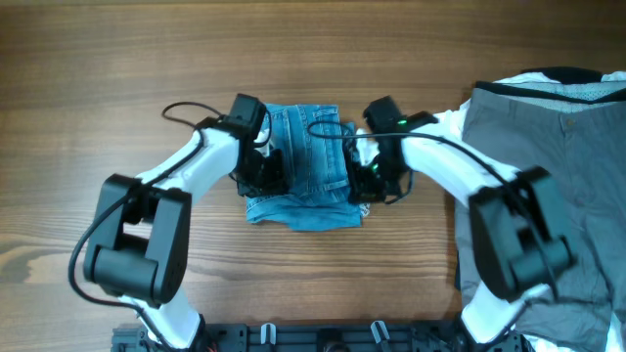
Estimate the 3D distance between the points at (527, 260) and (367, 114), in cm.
38.0
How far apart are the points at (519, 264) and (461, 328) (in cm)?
27.4
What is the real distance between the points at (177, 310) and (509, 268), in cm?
41.7
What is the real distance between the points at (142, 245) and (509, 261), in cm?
39.4
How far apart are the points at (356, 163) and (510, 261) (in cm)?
38.0
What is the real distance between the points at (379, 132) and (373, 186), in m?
0.100
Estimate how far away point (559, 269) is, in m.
0.489
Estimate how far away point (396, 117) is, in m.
0.734
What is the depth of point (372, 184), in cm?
79.2
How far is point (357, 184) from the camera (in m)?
0.789
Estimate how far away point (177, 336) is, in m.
0.632
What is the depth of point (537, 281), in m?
0.488
